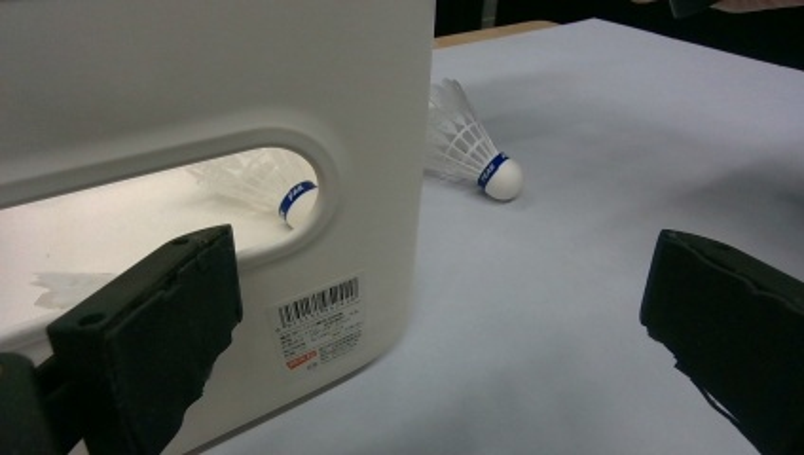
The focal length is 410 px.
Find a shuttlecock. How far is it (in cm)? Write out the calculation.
Position in the image: (475, 150)
Endpoints: (431, 173), (486, 133)
Apparent span = sqrt((486 - 431)^2 + (173 - 133)^2) = 68 px
True span ≈ 4.5 cm
Depth = focal length * true span / apparent span = 410 * 4.5 / 68 = 27.1 cm
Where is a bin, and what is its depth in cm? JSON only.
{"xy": [190, 76], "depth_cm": 7.6}
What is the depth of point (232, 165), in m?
0.264
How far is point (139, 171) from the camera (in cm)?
7.9
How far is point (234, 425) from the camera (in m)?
0.144
